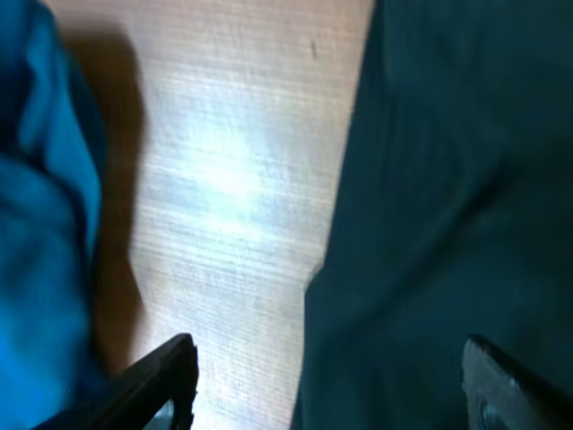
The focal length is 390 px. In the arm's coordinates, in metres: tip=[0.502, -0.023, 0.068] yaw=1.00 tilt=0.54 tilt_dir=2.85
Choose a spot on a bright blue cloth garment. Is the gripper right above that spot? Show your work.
Bright blue cloth garment: at (28, 143)
Where the gripper would land: (357, 303)
Gap right in the image: about -0.142 m
Gap up in the image: about 0.067 m
Image right, in the arm's axes = (cos(yaw), sin(yaw)) = (cos(1.00), sin(1.00)) = (0.540, 0.841)
Image up, in the arm's axes = (-sin(yaw), cos(yaw)) = (-0.841, 0.540)
Move = gap right * image right + gap up * image up = -0.142 * (0.540, 0.841) + 0.067 * (-0.841, 0.540) = (-0.133, -0.083) m
Target = tip + move = (0.502, -0.023) + (-0.133, -0.083) = (0.369, -0.106) m
Distance to move = sqrt((-0.133)^2 + (-0.083)^2) = 0.157 m
Lined up (within 0.02 m)? 0.157 >= 0.02, so no
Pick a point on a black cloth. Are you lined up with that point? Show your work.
Black cloth: at (521, 234)
Where the gripper would land: (357, 303)
Gap right in the image: about 0.067 m
Gap up in the image: about 0.030 m
Image right, in the arm's axes = (cos(yaw), sin(yaw)) = (cos(1.00), sin(1.00)) = (0.540, 0.841)
Image up, in the arm's axes = (-sin(yaw), cos(yaw)) = (-0.841, 0.540)
Move = gap right * image right + gap up * image up = 0.067 * (0.540, 0.841) + 0.030 * (-0.841, 0.540) = (0.011, 0.073) m
Target = tip + move = (0.502, -0.023) + (0.011, 0.073) = (0.513, 0.050) m
Distance to move = sqrt(0.011^2 + 0.073^2) = 0.074 m
Lined up (within 0.02 m)? 0.074 >= 0.02, so no
